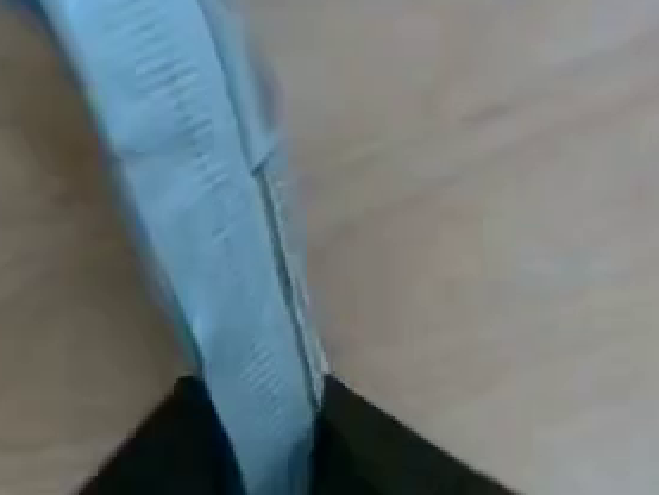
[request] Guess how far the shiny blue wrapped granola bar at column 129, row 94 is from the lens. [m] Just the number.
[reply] 0.084
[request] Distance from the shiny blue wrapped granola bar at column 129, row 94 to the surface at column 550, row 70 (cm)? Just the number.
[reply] 7.6
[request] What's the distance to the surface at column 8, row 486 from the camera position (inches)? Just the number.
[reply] 4.6
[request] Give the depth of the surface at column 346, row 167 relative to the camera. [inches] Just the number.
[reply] 4.9
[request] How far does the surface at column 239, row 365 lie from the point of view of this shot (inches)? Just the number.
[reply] 3.6
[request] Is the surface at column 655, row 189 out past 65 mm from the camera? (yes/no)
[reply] Yes
